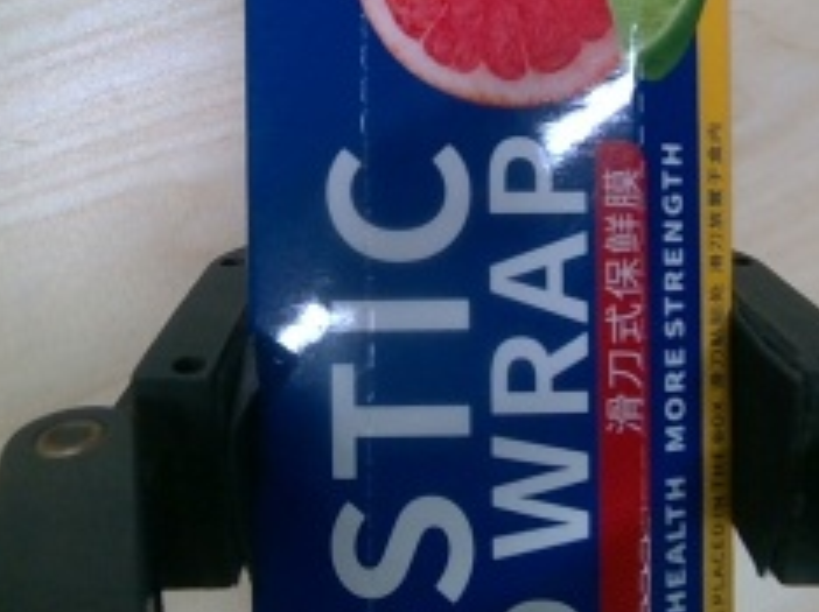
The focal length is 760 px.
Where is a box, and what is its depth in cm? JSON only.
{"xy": [491, 47], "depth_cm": 8.2}
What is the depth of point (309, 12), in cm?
8.1
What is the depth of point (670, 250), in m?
0.083
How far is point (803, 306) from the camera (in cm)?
8.5
